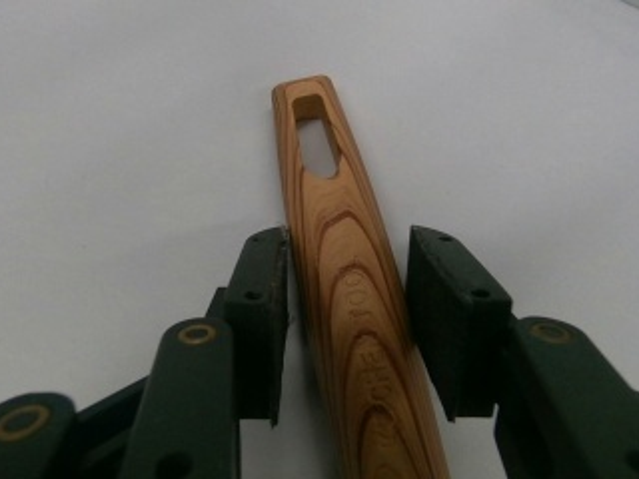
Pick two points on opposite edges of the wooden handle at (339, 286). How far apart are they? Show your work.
Actual size ≈ 2.0 cm
Opposite edges: (302, 296), (397, 272)
Size in the image = √((397 - 302)² + (296 - 272)²) = 98 px
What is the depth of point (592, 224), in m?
0.113
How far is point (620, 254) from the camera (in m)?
0.111
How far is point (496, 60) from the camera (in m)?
0.120
